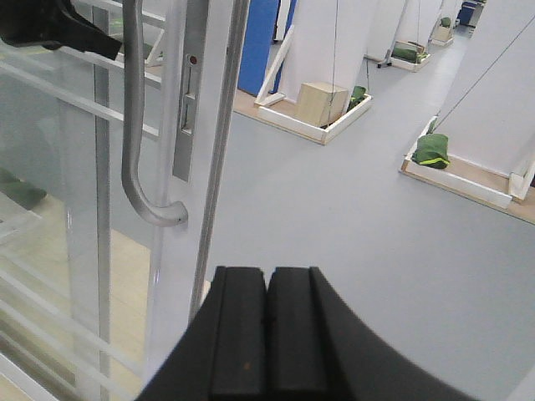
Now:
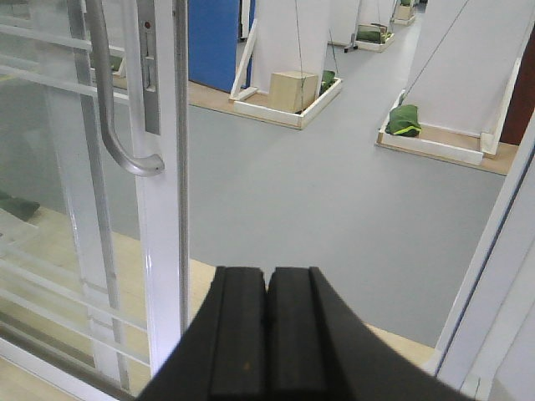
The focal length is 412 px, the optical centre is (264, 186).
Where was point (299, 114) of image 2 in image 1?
[324, 128]
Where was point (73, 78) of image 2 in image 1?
[89, 95]
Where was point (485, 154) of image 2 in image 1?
[513, 198]
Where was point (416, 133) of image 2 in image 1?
[444, 166]
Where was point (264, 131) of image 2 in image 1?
[286, 142]
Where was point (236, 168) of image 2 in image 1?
[253, 178]
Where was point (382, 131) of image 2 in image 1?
[408, 158]
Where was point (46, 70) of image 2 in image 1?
[62, 82]
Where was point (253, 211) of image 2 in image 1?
[264, 229]
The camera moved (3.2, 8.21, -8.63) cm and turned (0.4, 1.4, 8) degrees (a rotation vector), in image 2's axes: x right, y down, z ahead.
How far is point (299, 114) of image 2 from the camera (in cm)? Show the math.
In image 1: (324, 128)
Lens distortion: small
With the camera's turn undone = (324, 128) rotated by (-0.4, -1.4, -8) degrees = (305, 124)
Parallax in y = 124 − 114 = 10 px
Pixels from centre = 124 − 186 = -62 px
Depth = (focal length × move down − pixels from centre × move ahead) ÷ parallax = (412 × 8.21 − (-62) × (-8.63)) ÷ 10 = (3382.52 − 535.06) ÷ 10 = 2847.46 ÷ 10 = 284.7 cm
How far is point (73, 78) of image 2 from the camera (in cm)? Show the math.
In image 1: (89, 95)
Lens distortion: small
With the camera's turn undone = (89, 95) rotated by (-0.4, -1.4, -8) degrees = (66, 123)
Parallax in y = 123 − 78 = 45 px
Pixels from centre = 123 − 186 = -63 px
Depth = (focal length × move down − pixels from centre × move ahead) ÷ parallax = (412 × 8.21 − (-63) × (-8.63)) ÷ 45 = (3382.52 − 543.69) ÷ 45 = 2838.83 ÷ 45 = 63.1 cm
